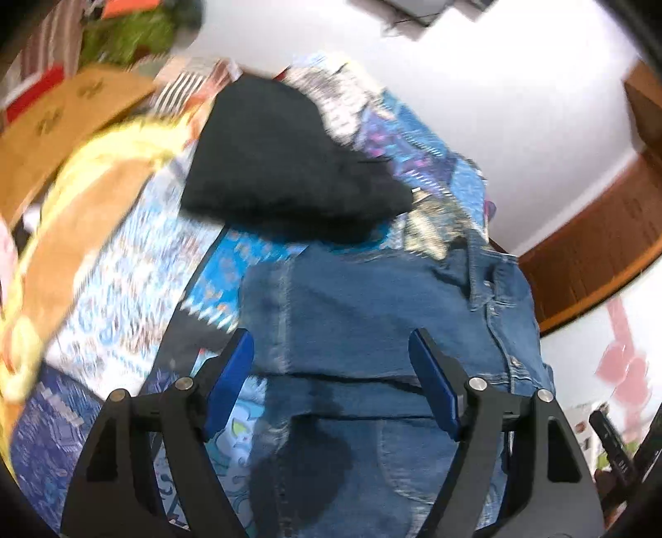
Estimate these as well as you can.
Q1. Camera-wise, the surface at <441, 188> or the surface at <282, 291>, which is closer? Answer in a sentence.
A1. Between the surface at <282, 291> and the surface at <441, 188>, the nearer to the camera turns out to be the surface at <282, 291>.

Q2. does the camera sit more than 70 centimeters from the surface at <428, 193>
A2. no

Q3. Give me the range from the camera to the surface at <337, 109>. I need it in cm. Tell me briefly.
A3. The surface at <337, 109> sits 42.0 centimeters from the camera.

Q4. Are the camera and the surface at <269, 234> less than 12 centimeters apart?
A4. no

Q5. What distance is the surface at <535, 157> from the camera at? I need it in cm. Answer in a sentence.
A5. The surface at <535, 157> appears at a camera distance of 120.5 centimeters.

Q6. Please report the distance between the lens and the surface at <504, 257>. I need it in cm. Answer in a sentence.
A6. Seen from the camera, the surface at <504, 257> lies at a depth of 30.8 centimeters.

